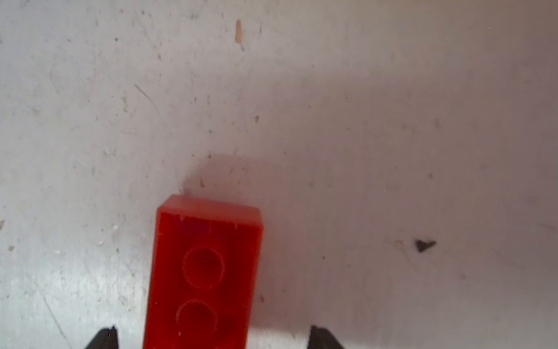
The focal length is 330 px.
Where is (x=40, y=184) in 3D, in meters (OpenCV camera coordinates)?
(-0.090, 0.004, 0.111)

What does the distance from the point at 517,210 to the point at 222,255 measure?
0.325ft

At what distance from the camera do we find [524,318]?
135 millimetres

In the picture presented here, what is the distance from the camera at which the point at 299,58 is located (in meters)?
0.12

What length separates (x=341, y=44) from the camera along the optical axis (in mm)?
117

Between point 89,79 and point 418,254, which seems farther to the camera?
point 418,254

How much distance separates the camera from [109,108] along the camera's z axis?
0.362 feet

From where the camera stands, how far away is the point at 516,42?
0.402 ft

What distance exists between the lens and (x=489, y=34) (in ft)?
0.40

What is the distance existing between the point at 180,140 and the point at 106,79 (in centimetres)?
3.4

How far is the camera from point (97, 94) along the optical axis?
10.9cm

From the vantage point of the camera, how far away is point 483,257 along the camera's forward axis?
13.1 cm

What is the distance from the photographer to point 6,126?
107 mm

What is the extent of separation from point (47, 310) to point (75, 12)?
10.7cm

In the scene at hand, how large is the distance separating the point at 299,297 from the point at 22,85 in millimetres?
125

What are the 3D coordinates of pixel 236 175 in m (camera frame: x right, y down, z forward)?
(-0.016, 0.000, 0.119)

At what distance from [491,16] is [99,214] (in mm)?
147

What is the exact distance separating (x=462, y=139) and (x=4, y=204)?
0.544 ft

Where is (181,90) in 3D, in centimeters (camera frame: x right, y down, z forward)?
(-3.5, -2.8, 11.3)
